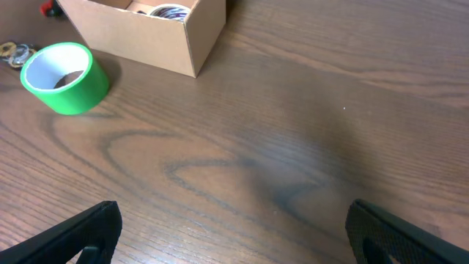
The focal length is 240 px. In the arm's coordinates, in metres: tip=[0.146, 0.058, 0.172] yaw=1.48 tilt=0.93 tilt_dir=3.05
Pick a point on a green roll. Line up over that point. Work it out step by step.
Green roll: at (64, 59)
Going straight down, the gripper lands at: (233, 245)
Gap right in the picture ≈ -0.245 m
Gap up in the picture ≈ 0.238 m
Picture right, in the arm's axes = (cos(yaw), sin(yaw)) = (cos(1.48), sin(1.48)) = (0.091, 0.996)
Picture up, in the arm's axes = (-sin(yaw), cos(yaw)) = (-0.996, 0.091)
Move = gap right * picture right + gap up * picture up = -0.245 * (0.091, 0.996) + 0.238 * (-0.996, 0.091) = (-0.259, -0.222) m
New position = tip + move = (0.146, 0.058) + (-0.259, -0.222) = (-0.113, -0.164) m
Length of the move = sqrt((-0.259)^2 + (-0.222)^2) = 0.341 m
Lined up before moving (within 0.02 m)? 0.341 >= 0.02, so no
